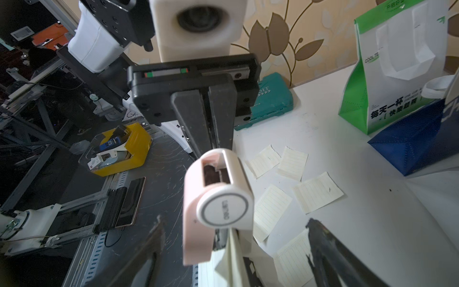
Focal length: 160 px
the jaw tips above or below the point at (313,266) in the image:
above
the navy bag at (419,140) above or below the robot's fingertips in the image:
above
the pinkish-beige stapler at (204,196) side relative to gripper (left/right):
left
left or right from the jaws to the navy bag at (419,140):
right
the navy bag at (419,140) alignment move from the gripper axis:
14.6 inches to the right and 2.2 inches down
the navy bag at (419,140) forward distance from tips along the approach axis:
9.0 inches
